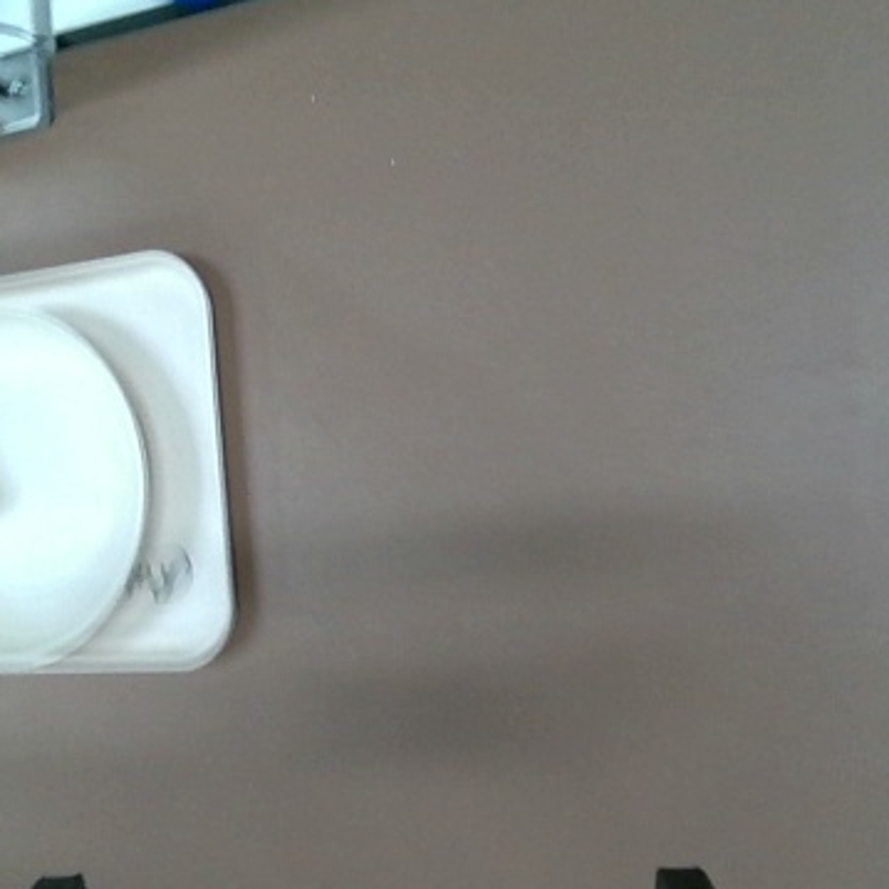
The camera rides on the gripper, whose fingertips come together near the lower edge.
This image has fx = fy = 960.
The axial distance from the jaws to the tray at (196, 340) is 34.5cm.
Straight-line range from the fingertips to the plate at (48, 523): 42.3cm.
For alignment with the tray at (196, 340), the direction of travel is left.
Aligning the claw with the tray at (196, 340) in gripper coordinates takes 10.9cm to the left and 12.3cm up.
